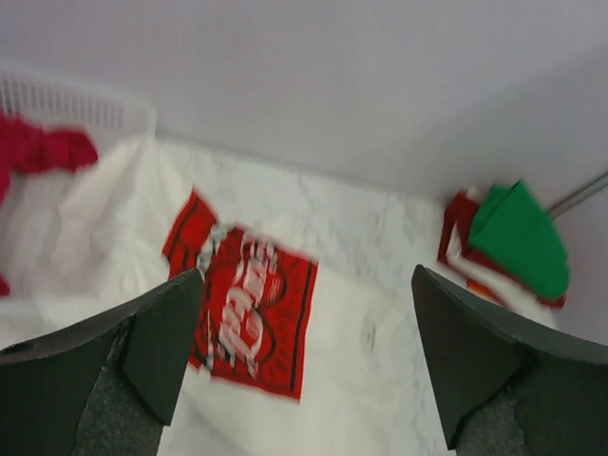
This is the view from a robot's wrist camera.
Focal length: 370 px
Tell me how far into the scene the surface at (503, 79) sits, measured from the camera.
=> Close to 629 mm.
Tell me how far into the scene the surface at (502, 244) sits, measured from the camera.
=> Close to 722 mm.
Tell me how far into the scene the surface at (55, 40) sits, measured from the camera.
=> Close to 520 mm.
